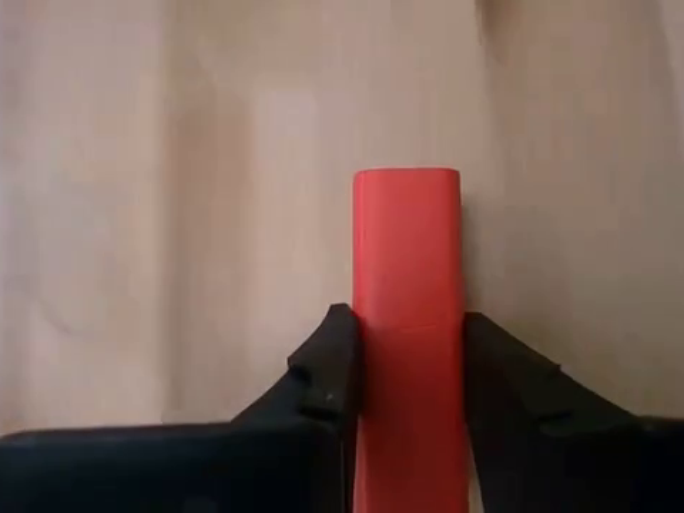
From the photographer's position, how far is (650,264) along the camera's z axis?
10.8 centimetres

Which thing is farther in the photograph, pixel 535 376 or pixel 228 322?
pixel 228 322

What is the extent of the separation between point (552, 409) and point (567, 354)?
0.052 meters

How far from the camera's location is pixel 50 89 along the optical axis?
149 mm

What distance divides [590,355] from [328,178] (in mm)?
81

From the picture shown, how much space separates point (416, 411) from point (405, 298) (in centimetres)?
2.3

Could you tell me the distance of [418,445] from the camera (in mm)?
92

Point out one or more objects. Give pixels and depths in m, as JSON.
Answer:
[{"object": "red block", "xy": [406, 314], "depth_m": 0.094}]

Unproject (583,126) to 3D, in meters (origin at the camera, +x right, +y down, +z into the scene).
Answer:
(0.063, -0.034, 0.117)

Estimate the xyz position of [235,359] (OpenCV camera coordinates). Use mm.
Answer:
(-28, 27, 123)

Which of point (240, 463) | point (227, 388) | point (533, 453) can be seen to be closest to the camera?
point (240, 463)

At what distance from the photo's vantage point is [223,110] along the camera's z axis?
0.450 ft

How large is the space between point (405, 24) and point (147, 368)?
120 mm

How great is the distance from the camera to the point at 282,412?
0.063 metres

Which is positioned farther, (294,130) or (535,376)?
(294,130)

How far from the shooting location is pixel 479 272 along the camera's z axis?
0.115 m

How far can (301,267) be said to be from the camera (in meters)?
0.124

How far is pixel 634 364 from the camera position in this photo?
0.105m
